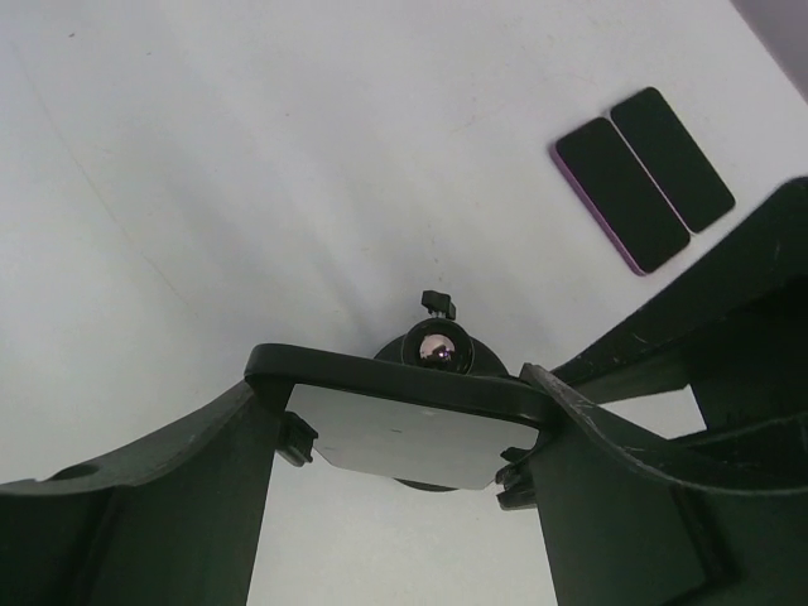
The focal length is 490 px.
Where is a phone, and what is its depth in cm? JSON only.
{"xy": [594, 157], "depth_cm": 45.1}
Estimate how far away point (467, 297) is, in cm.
40.2
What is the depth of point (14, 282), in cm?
33.7
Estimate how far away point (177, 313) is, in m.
0.354
